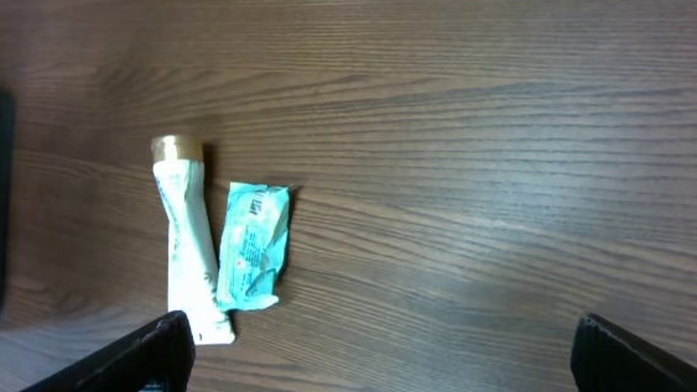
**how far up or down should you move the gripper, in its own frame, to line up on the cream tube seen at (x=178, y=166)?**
The gripper should go 7.2 cm down.

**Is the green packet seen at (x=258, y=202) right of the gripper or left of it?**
Left, I think.

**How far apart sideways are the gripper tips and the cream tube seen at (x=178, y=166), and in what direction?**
From here, 19.9 cm to the left.

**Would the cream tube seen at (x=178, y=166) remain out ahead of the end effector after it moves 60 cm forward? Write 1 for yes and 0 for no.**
0

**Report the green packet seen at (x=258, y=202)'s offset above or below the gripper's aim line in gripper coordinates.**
Go 9.4 cm down.

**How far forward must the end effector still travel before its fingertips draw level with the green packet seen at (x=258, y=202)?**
The green packet seen at (x=258, y=202): 25.7 cm.

